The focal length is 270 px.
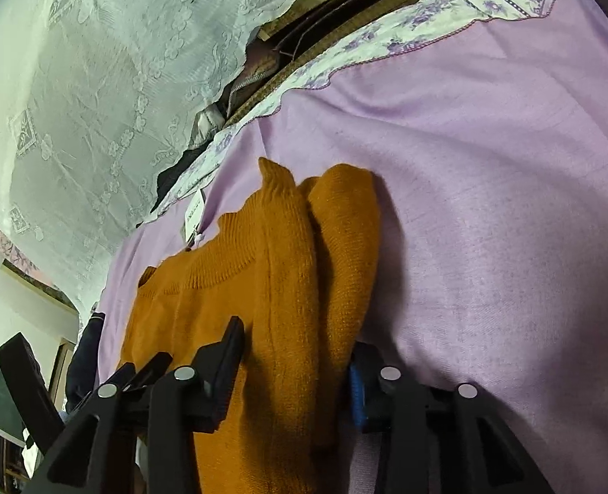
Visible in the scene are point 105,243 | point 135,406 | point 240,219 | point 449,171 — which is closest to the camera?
point 135,406

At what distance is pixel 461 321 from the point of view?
2.96 inches

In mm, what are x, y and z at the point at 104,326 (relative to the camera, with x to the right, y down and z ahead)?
(-438, 175, 452)

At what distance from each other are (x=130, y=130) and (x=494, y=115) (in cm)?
69.7

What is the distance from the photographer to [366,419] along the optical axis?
0.062 m

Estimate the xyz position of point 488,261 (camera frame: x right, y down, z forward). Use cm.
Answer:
(6.2, 0.4, 7.4)

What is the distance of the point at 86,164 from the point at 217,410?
81.8cm

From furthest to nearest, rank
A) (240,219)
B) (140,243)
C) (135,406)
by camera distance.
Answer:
1. (140,243)
2. (240,219)
3. (135,406)

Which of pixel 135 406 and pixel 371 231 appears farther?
pixel 371 231

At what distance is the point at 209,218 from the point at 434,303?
0.260 m

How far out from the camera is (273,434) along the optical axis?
0.238 ft

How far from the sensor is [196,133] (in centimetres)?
52.7

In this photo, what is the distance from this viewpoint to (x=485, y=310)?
6.9cm

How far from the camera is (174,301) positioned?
21.3 centimetres

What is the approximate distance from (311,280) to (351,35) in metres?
0.318

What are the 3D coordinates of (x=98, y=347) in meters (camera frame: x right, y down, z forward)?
(-0.429, 0.208, 0.408)

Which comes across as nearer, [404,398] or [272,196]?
[404,398]

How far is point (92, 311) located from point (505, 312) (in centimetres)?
122.3

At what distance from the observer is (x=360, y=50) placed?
197 millimetres

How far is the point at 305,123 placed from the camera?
18.0 cm

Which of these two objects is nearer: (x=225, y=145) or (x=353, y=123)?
(x=353, y=123)

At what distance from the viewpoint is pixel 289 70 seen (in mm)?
400

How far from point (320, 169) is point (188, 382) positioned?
0.451 feet
